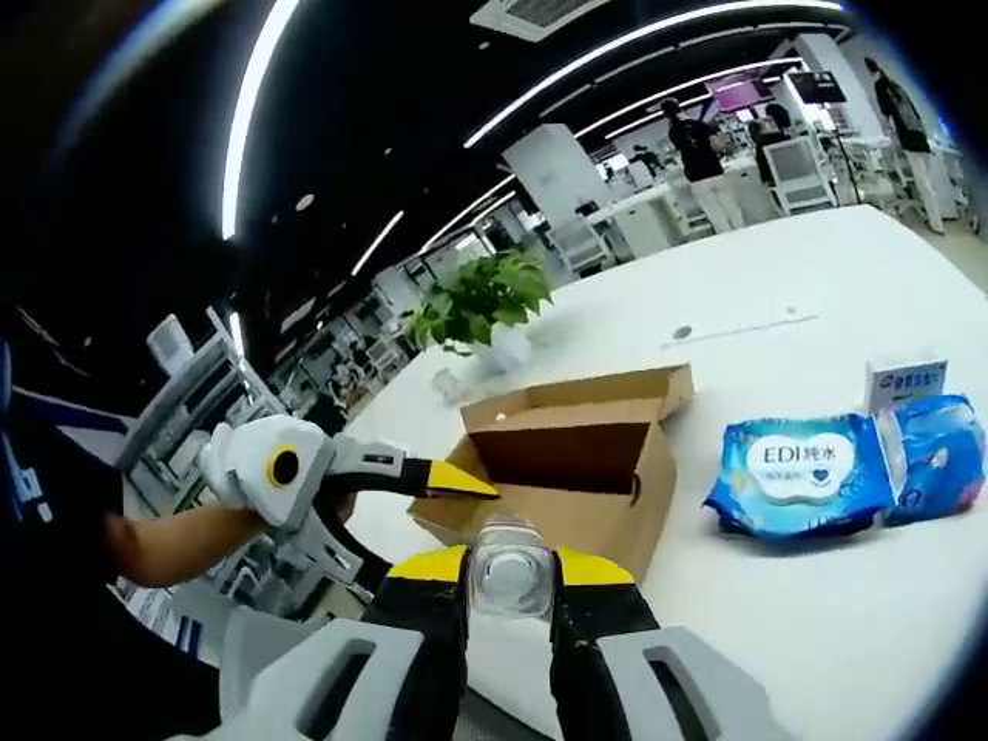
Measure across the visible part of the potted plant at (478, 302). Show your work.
Physical size: about 23.5 cm
Edge pixels: (435, 283), (526, 323)
Size in the image = sqrt((526 - 435)^2 + (323 - 283)^2) = 99 px
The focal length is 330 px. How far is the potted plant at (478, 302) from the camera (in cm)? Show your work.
Distance from the camera = focal length * physical size / size in the image = 330 * 23.5 / 99 = 78.3 cm
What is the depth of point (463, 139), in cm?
350.4
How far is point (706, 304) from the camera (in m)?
0.540
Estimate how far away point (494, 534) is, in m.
0.117
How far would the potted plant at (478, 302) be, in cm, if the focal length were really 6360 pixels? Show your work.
Distance from the camera = focal length * physical size / size in the image = 6360 * 23.5 / 99 = 1509.7 cm
